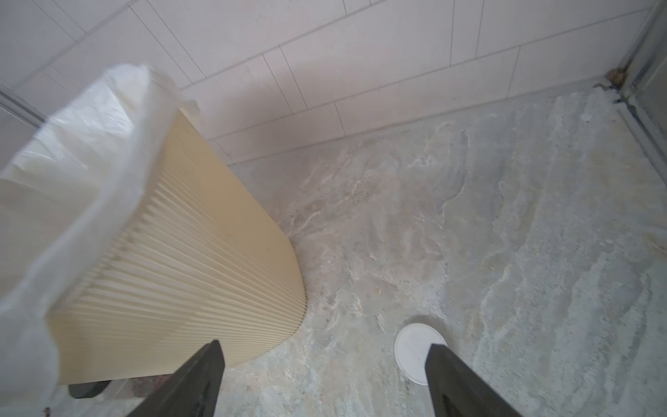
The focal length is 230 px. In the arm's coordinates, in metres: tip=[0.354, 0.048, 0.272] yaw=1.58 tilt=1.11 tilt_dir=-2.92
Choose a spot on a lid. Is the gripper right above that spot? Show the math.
Lid: at (414, 346)
Where the gripper would land: (403, 382)
Error right in the picture ≈ 0.020 m
Error up in the picture ≈ 0.036 m
Picture right, in the arm's axes = (cos(yaw), sin(yaw)) = (cos(1.58), sin(1.58)) = (-0.009, 1.000)
Picture up, in the arm's axes = (-sin(yaw), cos(yaw)) = (-1.000, -0.009)
Move = error right × picture right + error up × picture up = 0.020 × (-0.009, 1.000) + 0.036 × (-1.000, -0.009) = (-0.036, 0.020) m
New position = tip + move = (0.354, 0.048) + (-0.036, 0.020) = (0.318, 0.068) m
Length of the move = √((-0.036)² + 0.020²) = 0.041 m
Lined up (within 0.02 m)? 0.041 ≥ 0.02, so no
